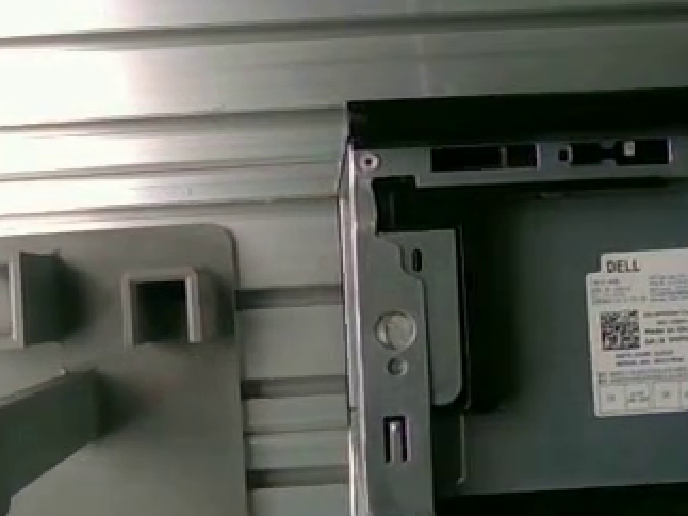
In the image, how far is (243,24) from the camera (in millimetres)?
378

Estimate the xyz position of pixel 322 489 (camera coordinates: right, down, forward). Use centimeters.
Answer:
(-0.9, 10.2, 37.4)

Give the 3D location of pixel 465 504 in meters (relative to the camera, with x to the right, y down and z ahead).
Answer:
(0.032, 0.065, 0.223)

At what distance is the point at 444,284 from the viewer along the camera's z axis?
8.18 inches

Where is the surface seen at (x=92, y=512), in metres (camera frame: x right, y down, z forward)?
(-0.109, 0.110, 0.366)

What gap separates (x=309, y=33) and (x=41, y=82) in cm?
12.2

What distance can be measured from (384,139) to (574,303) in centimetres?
6.6

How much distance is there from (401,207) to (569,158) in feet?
0.144

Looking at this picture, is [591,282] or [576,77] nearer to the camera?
[591,282]

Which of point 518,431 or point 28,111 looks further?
point 28,111

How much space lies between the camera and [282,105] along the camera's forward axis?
0.377 metres

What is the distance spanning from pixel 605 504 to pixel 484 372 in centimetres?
17.8

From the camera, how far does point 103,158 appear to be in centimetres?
37.5

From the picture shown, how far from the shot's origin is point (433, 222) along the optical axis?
211 mm

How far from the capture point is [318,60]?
0.378 m

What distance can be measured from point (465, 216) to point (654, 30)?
21.8 centimetres

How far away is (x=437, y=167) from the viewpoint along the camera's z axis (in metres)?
0.211

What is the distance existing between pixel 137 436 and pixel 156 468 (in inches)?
0.64

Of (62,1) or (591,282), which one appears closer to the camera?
(591,282)

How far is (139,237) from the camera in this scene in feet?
1.214

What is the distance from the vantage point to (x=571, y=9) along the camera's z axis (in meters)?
0.381
